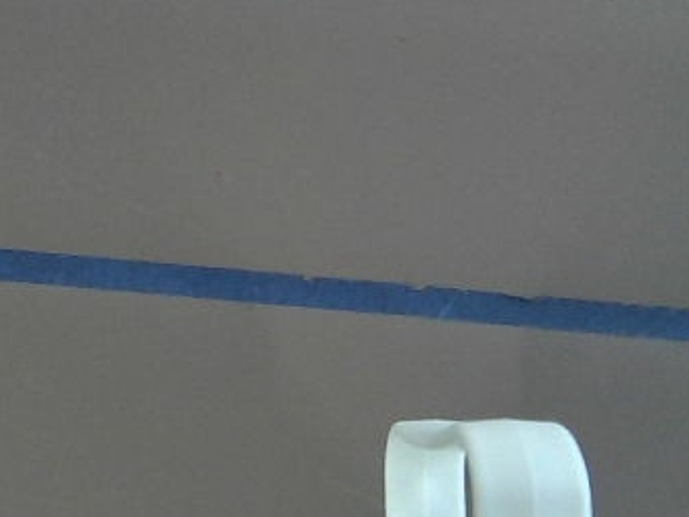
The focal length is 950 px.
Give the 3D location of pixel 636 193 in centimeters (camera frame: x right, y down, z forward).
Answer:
(8.9, -2.0, 30.8)

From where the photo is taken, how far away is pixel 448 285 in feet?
0.969

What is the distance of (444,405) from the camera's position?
28.9 centimetres

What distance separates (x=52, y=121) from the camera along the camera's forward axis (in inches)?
11.28

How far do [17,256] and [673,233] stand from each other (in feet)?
0.657

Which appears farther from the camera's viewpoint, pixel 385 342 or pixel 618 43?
pixel 618 43

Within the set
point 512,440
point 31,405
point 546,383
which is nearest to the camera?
point 512,440

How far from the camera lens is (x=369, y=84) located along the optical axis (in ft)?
0.990

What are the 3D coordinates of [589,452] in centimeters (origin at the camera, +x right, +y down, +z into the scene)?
(7.3, 5.8, 29.2)

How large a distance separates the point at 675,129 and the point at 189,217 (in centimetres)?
15.3

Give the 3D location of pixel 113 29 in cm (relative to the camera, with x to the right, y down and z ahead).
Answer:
(-7.1, -7.1, 29.4)

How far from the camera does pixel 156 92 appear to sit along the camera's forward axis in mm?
292

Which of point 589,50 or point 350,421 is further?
point 589,50

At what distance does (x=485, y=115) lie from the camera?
0.305m

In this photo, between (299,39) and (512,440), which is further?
(299,39)

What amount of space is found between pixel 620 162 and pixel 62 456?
19.2 centimetres

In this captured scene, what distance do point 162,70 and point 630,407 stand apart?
17.5cm

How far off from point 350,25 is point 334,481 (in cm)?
14.0

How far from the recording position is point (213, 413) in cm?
27.9

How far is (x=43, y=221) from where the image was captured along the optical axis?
28.1 cm

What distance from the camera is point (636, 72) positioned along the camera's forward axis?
0.314 meters

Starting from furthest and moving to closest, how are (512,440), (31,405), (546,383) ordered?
1. (546,383)
2. (31,405)
3. (512,440)

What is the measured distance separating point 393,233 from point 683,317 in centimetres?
9.2
